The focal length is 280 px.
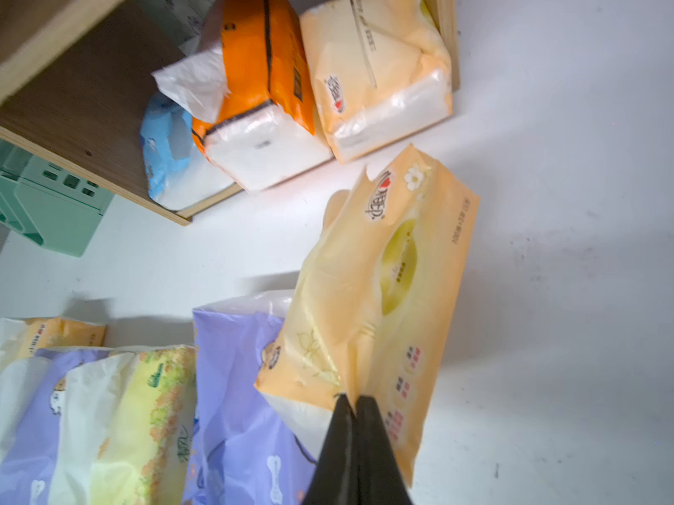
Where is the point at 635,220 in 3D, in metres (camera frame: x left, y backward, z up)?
(-0.179, -0.162, 0.018)

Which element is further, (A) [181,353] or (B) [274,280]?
(B) [274,280]

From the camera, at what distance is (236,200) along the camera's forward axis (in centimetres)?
31.7

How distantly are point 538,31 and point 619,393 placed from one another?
0.834 ft

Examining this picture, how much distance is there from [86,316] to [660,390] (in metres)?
0.53

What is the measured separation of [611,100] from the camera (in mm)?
187

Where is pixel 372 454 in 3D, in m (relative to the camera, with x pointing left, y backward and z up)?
(-0.009, -0.069, -0.046)

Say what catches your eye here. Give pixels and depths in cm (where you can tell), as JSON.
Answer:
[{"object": "purple pack", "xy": [231, 372], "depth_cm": 19.1}, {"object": "yellow tissue pack", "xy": [385, 280]}]

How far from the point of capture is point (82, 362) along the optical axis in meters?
0.24

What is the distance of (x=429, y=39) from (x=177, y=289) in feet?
1.03

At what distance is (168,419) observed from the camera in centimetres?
20.0

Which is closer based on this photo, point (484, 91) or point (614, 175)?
point (614, 175)

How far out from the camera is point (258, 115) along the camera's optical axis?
0.21 m

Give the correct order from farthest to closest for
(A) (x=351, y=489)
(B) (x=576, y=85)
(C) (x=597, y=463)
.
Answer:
(B) (x=576, y=85)
(C) (x=597, y=463)
(A) (x=351, y=489)

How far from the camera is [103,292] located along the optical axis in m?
0.37

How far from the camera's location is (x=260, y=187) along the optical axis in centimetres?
26.8

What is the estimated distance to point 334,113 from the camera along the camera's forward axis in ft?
0.70

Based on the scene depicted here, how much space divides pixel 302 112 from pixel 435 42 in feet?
0.34
